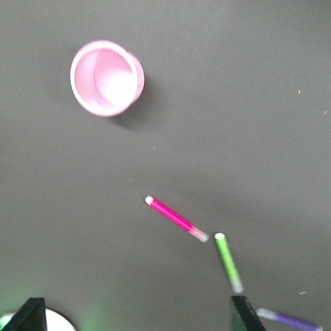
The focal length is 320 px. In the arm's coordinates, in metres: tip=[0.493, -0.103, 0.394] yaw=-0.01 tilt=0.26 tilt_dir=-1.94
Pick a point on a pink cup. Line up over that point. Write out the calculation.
Pink cup: at (105, 78)
Where the gripper would land: (174, 157)
Error right in the image ≈ -0.107 m
Error up in the image ≈ 0.132 m
Image right, in the arm's axes = (cos(yaw), sin(yaw)) = (cos(-0.01), sin(-0.01)) = (1.000, -0.010)
Image up, in the arm's axes = (-sin(yaw), cos(yaw)) = (0.010, 1.000)
Move = error right × image right + error up × image up = -0.107 × (1.000, -0.010) + 0.132 × (0.010, 1.000) = (-0.106, 0.133) m
Goal = tip + move = (0.493, -0.103) + (-0.106, 0.133) = (0.387, 0.030) m
Distance to move = √((-0.106)² + 0.133²) = 0.170 m
Lined up before moving (within 0.02 m)? 0.170 ≥ 0.02, so no
